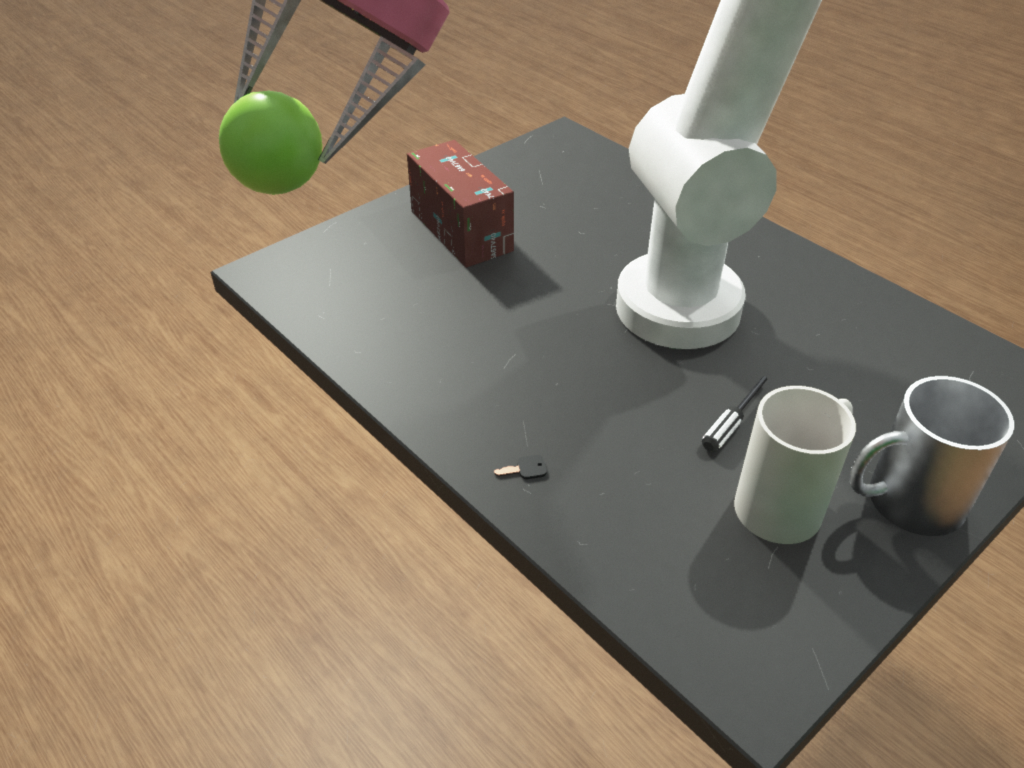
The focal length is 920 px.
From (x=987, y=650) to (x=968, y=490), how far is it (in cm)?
118.1

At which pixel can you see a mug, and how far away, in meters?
(931, 466), 0.704 meters

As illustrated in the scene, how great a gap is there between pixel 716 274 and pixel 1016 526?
1.37m

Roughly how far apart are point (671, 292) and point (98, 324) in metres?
1.91

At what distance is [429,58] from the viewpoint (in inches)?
139.47

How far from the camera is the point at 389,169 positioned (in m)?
2.94

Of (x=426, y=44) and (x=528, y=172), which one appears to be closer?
(x=426, y=44)

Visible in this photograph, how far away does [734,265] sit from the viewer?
3.357ft

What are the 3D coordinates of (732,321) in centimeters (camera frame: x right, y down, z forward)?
(21.8, -6.2, 91.5)

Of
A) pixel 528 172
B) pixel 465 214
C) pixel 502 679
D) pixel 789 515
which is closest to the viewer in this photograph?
pixel 789 515

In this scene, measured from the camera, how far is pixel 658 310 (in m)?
0.91

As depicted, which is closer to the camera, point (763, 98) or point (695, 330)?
point (763, 98)

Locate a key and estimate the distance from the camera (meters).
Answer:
(526, 468), 0.799 meters

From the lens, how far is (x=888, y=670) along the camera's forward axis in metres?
1.66

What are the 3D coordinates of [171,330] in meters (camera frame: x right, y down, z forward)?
(-0.868, -0.136, 2.355)

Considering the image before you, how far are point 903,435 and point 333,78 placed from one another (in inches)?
121.99

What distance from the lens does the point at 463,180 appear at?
1004mm

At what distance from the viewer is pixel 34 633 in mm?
1715

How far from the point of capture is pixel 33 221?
271.7 cm
